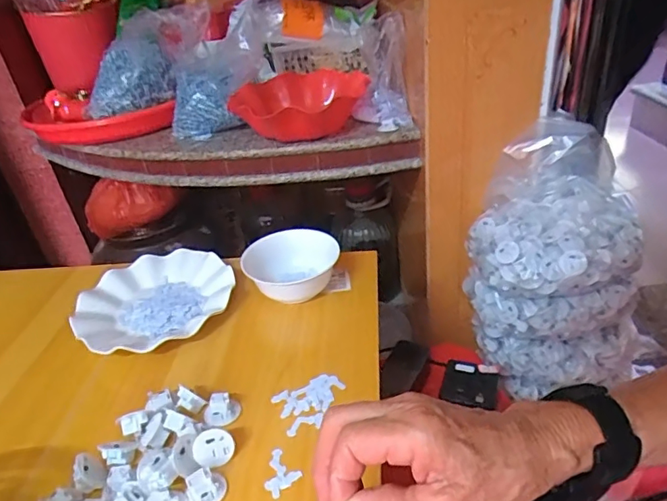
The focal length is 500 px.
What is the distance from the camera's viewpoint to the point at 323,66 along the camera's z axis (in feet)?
2.982

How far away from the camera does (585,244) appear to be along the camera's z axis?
0.659 m

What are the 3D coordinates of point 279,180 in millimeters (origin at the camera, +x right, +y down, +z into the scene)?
(-90, -116, 827)

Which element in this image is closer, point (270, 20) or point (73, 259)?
point (270, 20)

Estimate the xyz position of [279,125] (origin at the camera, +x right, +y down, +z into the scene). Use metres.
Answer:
(-0.080, -0.186, 0.742)

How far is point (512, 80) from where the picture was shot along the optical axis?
2.359 feet

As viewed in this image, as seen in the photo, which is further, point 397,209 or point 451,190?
point 397,209

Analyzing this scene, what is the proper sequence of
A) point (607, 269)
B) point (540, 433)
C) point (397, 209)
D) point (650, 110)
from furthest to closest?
point (650, 110)
point (397, 209)
point (607, 269)
point (540, 433)

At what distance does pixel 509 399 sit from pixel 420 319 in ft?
0.752

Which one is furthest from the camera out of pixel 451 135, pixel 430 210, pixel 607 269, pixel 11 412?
pixel 430 210

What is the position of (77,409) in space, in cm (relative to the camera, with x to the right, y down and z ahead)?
(-25.0, 15.5, 48.7)

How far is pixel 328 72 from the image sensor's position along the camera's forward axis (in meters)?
0.912

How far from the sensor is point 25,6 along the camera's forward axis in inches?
40.02

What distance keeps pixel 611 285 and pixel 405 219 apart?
50.9cm

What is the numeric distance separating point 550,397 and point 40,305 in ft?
2.129

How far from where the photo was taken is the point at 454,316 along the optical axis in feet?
3.091

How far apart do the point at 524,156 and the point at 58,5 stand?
110.1 cm

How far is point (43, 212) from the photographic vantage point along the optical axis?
1190 mm

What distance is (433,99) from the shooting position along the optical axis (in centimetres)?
70.2

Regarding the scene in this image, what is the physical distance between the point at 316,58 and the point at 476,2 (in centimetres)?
33.9

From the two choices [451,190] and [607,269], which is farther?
[451,190]

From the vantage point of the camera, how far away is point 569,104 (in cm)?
72.8

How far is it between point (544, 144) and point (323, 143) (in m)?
0.333
